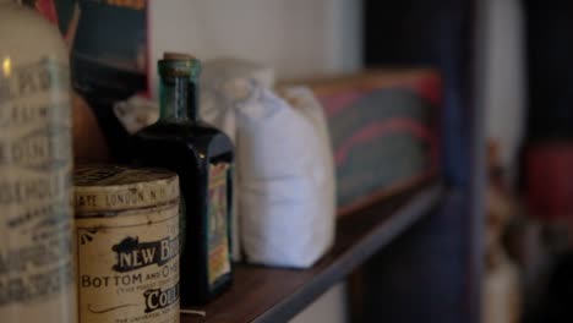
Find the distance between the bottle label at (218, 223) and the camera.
Around 83.0 centimeters.

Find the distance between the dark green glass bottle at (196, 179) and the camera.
Around 78.7 centimeters.

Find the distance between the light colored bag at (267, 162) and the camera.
Around 90.9 centimeters.

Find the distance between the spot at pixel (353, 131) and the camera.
Around 120.9 centimeters.

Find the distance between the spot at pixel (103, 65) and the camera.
Around 87.5 centimeters.

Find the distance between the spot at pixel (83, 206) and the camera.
Around 67.2 centimeters.

